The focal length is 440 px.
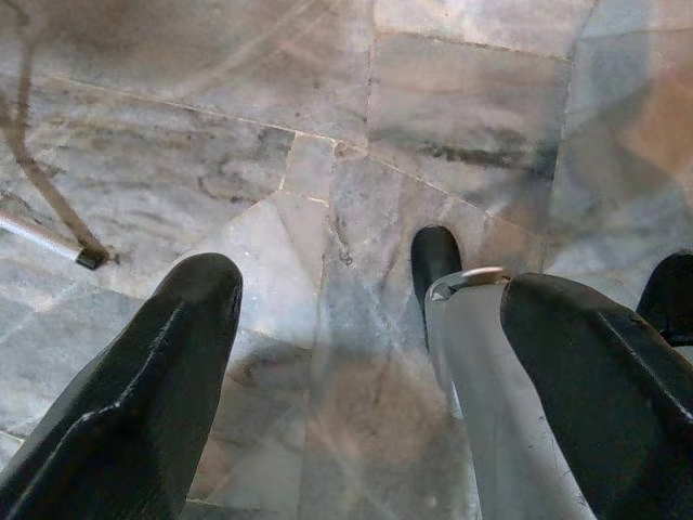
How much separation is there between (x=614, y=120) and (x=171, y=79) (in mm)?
662

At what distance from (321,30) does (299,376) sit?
1.728 ft

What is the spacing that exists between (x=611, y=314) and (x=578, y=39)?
2.206ft

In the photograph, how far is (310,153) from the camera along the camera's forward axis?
660 mm

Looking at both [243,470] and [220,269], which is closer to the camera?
[220,269]

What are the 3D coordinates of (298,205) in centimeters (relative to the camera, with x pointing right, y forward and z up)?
(-7.7, 67.0, 8.1)

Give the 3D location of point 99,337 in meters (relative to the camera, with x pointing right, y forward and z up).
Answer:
(-0.421, 0.732, -0.134)

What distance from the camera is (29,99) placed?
0.724 meters

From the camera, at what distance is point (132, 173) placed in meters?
0.708

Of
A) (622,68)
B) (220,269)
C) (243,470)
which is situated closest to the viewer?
(220,269)

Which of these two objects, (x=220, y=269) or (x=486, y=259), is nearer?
(x=220, y=269)

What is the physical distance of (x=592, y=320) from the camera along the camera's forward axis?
74 mm

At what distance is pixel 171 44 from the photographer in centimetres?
68.0

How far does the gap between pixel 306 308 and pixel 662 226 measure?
52.3cm

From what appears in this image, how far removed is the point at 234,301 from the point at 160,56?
2.384 ft

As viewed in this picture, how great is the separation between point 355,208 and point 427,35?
10.61 inches

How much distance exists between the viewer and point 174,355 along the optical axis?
0.211 feet

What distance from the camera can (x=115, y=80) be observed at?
69.8 cm

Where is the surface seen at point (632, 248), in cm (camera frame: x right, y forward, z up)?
(40.4, 61.1, 1.3)

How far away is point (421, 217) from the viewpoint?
645 mm

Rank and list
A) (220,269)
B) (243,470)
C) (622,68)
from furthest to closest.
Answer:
(243,470), (622,68), (220,269)

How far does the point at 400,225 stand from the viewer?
650mm

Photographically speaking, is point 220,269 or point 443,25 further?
point 443,25
